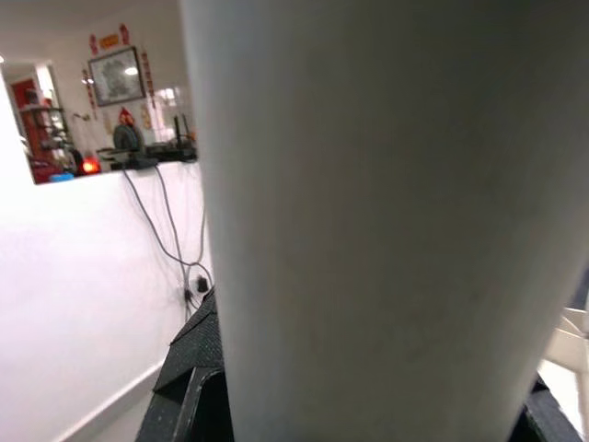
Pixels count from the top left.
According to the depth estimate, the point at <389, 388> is 0.052m from the camera.
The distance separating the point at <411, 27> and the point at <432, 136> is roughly 0.011m.
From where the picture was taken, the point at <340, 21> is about 0.037m away.
